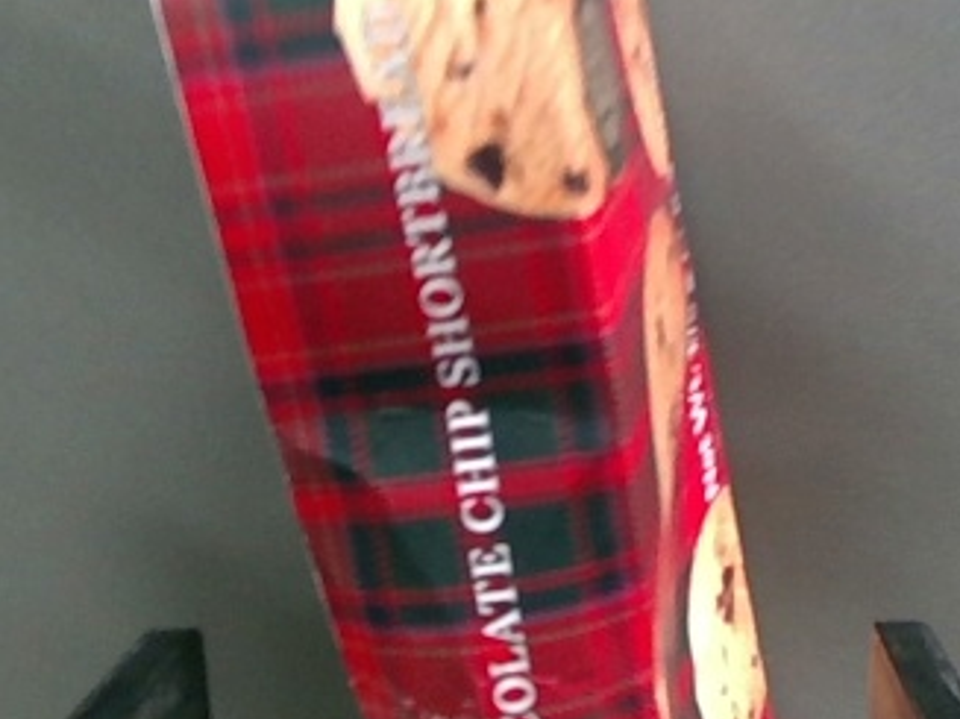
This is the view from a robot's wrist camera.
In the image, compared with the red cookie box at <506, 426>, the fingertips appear lower.
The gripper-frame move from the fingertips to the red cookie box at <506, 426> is 0 mm to the left, 39 mm up and 27 mm back.
